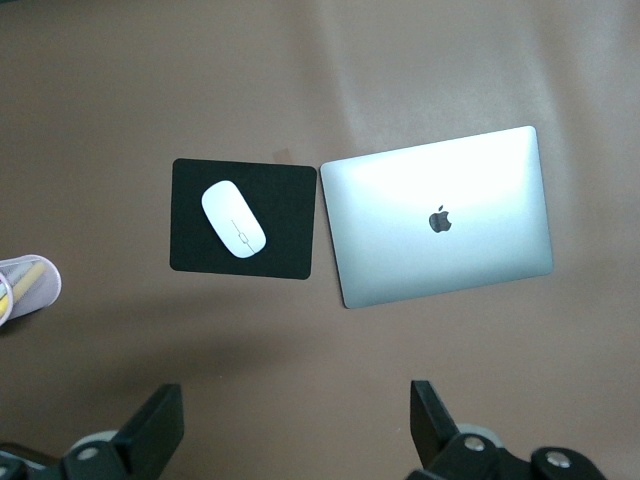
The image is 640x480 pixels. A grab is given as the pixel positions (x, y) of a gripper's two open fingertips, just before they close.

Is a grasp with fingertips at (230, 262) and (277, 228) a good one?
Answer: No

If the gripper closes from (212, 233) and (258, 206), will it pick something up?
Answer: Yes

